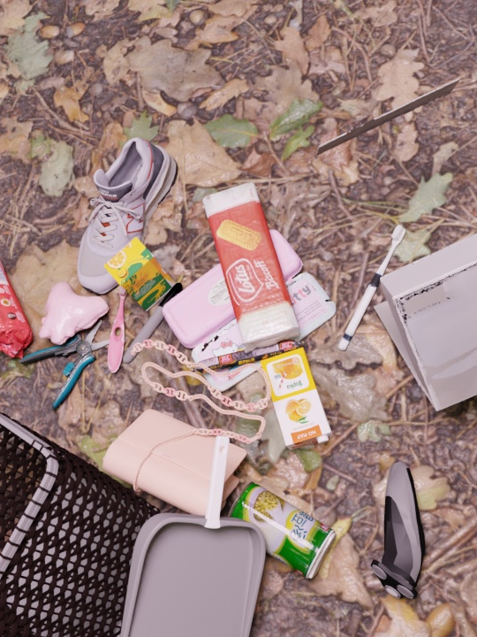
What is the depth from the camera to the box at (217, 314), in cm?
110.6
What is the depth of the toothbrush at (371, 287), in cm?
107.6
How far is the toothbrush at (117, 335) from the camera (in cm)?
116.3
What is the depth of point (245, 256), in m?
1.060
